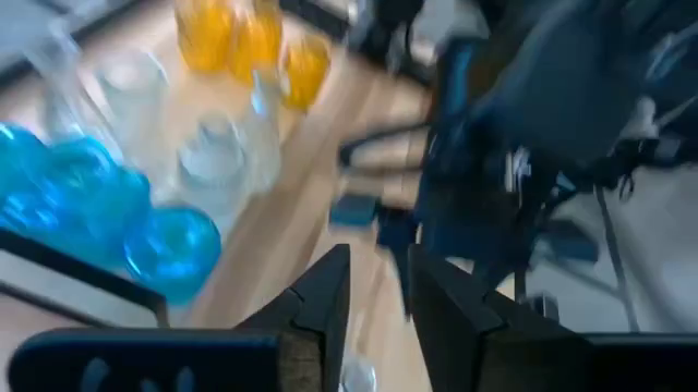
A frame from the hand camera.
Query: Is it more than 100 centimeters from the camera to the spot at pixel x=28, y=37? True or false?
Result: false
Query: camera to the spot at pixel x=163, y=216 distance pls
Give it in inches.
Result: approximately 10.6 inches
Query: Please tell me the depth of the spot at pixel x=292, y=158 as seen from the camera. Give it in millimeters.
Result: approximately 516 millimeters
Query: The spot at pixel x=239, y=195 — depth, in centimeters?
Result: approximately 37.8 centimeters
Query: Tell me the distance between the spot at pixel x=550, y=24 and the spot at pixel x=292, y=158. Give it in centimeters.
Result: approximately 41.2 centimeters
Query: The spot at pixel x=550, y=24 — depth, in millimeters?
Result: approximately 137 millimeters
